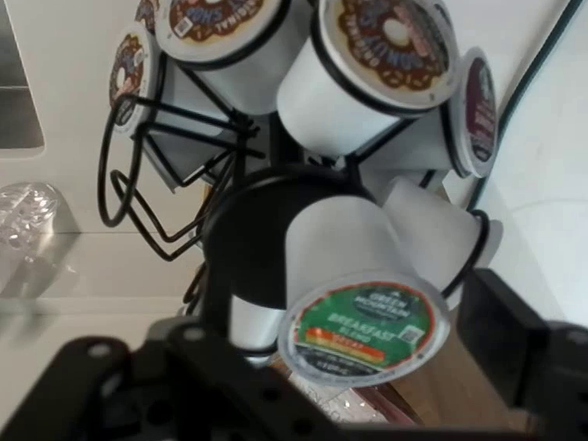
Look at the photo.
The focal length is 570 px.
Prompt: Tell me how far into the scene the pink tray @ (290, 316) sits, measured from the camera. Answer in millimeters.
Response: no pink tray in this image

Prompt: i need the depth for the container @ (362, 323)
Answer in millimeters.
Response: 167

